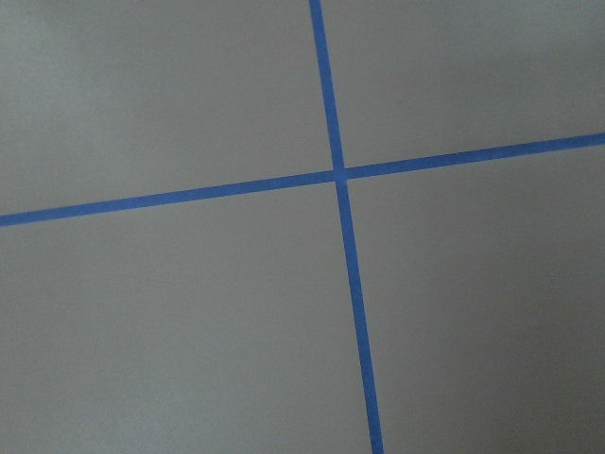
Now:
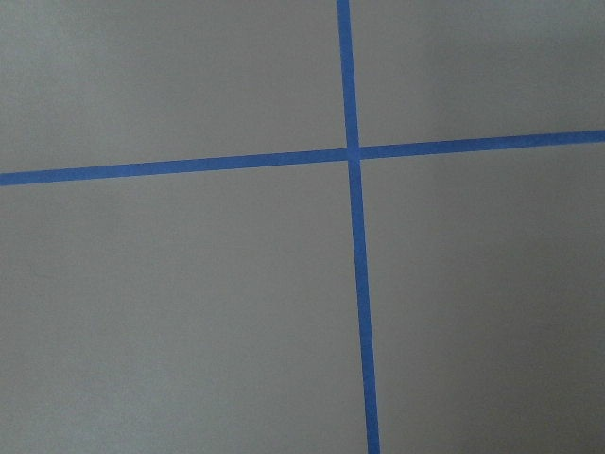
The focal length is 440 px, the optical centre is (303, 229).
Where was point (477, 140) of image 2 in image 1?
[455, 154]
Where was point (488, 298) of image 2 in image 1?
[476, 303]
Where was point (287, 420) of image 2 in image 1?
[293, 428]
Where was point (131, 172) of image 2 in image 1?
[138, 204]
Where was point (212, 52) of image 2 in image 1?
[204, 91]
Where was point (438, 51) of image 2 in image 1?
[412, 75]
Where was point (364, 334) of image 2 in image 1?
[360, 343]
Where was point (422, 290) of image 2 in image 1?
[412, 299]
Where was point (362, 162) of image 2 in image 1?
[348, 181]
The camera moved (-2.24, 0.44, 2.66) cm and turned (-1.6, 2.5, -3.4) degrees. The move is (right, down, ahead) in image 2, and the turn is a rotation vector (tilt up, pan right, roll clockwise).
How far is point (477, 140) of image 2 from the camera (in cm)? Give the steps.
Match in image 1: (455, 154)
Lens distortion: small
Corrected for the turn = (455, 154) rotated by (1.6, -2.5, 3.4) degrees = (439, 151)
Parallax in x = 439 - 477 = -38 px
Pixels from centre = 439 - 303 = 136 px
Depth = (focal length * move right - pixels from centre * move ahead) / parallax = (440 * (-2.24) - 136 * 2.66) / (-38) = (-985.6 - 361.76) / (-38) = -1347.36 / (-38) = 35.5 cm
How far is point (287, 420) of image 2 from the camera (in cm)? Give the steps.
Match in image 1: (293, 428)
Lens distortion: small
Corrected for the turn = (293, 428) rotated by (1.6, -2.5, 3.4) degrees = (263, 412)
Parallax in x = 263 - 287 = -24 px
Pixels from centre = 263 - 303 = -40 px
Depth = (focal length * move right - pixels from centre * move ahead) / parallax = (440 * (-2.24) - (-40) * 2.66) / (-24) = (-985.6 - (-106.4)) / (-24) = -879.2 / (-24) = 36.6 cm
